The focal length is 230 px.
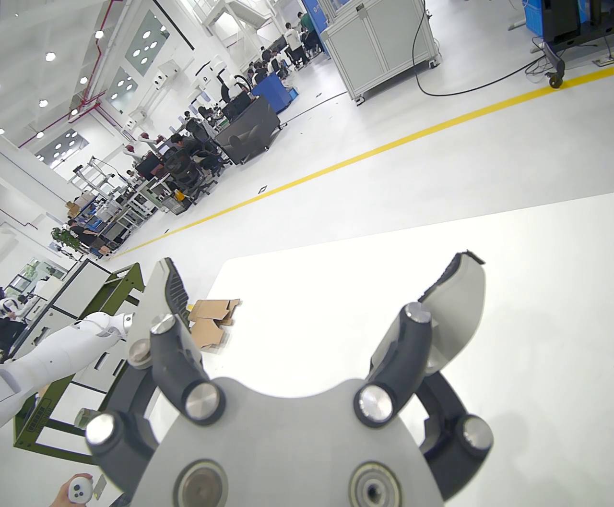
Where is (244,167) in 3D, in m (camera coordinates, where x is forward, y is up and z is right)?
(4.160, 1.390, -0.946)

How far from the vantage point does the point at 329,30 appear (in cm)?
228.7

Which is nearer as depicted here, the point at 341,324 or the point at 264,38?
the point at 341,324

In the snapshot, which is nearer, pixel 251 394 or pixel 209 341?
pixel 251 394

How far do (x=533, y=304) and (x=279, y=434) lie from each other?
40.3cm

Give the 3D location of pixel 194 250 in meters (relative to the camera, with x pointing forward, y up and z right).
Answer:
(3.034, -0.088, -1.344)

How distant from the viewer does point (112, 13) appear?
4808 mm

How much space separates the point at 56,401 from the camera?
65.2cm

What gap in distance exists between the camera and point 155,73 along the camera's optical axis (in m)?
6.218

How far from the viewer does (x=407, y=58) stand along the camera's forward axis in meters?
2.265

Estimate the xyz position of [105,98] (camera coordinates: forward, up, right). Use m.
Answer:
(6.358, 4.279, -5.569)

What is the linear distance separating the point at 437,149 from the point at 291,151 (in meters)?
2.091

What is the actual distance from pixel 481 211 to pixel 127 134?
27.817 feet

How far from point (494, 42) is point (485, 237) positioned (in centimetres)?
289.1

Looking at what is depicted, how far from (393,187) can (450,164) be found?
1.170 feet

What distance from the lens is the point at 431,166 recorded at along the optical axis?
1.436 m

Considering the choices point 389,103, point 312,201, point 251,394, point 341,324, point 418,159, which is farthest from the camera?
point 389,103

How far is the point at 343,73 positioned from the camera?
8.358ft

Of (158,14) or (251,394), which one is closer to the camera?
(251,394)

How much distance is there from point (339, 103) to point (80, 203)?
17.772 feet

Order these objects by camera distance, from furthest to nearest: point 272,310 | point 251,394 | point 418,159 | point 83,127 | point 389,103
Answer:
point 83,127
point 389,103
point 418,159
point 272,310
point 251,394

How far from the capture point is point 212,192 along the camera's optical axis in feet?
14.209

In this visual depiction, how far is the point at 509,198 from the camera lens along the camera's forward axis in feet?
3.286
